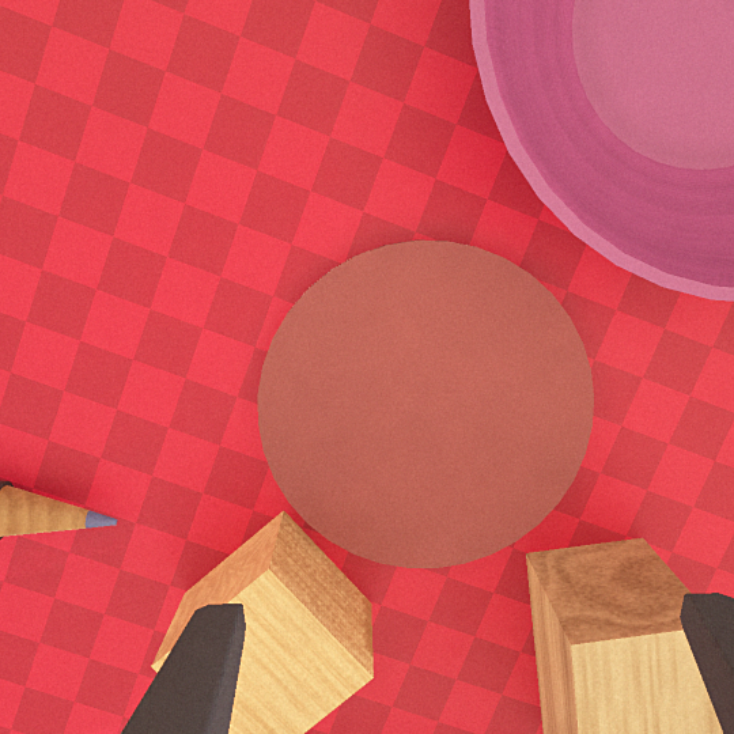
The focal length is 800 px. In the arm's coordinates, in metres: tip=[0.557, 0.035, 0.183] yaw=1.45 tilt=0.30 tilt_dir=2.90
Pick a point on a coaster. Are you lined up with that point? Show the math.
Coaster: at (426, 404)
Going straight down, the gripper lands at: (418, 438)
Gap right in the picture ≈ 0.002 m
Gap up in the picture ≈ 0.009 m
Picture right, in the arm's axes = (cos(yaw), sin(yaw)) = (cos(1.45), sin(1.45)) = (0.121, 0.993)
Picture up, in the arm's axes = (-sin(yaw), cos(yaw)) = (-0.993, 0.121)
Move = gap right × picture right + gap up × picture up = 0.002 × (0.121, 0.993) + 0.009 × (-0.993, 0.121) = (-0.009, 0.003) m
New position = tip + move = (0.557, 0.035) + (-0.009, 0.003) = (0.548, 0.038) m
Distance to move = √((-0.009)² + 0.003²) = 0.009 m
Lined up (within 0.02 m)? 0.009 < 0.02, so yes
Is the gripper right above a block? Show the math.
Block: at (613, 643)
Going straight down, the gripper lands at: (418, 438)
Gap right in the picture ≈ 0.040 m
Gap up in the picture ≈ -0.036 m
Picture right, in the arm's axes = (cos(yaw), sin(yaw)) = (cos(1.45), sin(1.45)) = (0.121, 0.993)
Picture up, in the arm's axes = (-sin(yaw), cos(yaw)) = (-0.993, 0.121)
Move = gap right × picture right + gap up × picture up = 0.040 × (0.121, 0.993) + (-0.036) × (-0.993, 0.121) = (0.041, 0.035) m
New position = tip + move = (0.557, 0.035) + (0.041, 0.035) = (0.598, 0.070) m
Distance to move = √(0.041² + 0.035²) = 0.054 m
Lined up (within 0.02 m)? 0.054 ≥ 0.02, so no
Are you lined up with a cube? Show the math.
Cube: at (287, 630)
Going straight down, the gripper lands at: (418, 438)
Gap right in the picture ≈ -0.034 m
Gap up in the picture ≈ -0.036 m
Picture right, in the arm's axes = (cos(yaw), sin(yaw)) = (cos(1.45), sin(1.45)) = (0.121, 0.993)
Picture up, in the arm's axes = (-sin(yaw), cos(yaw)) = (-0.993, 0.121)
Move = gap right × picture right + gap up × picture up = -0.034 × (0.121, 0.993) + (-0.036) × (-0.993, 0.121) = (0.032, -0.038) m
New position = tip + move = (0.557, 0.035) + (0.032, -0.038) = (0.589, -0.003) m
Distance to move = √(0.032² + (-0.038)²) = 0.050 m
Lined up (within 0.02 m)? 0.050 ≥ 0.02, so no
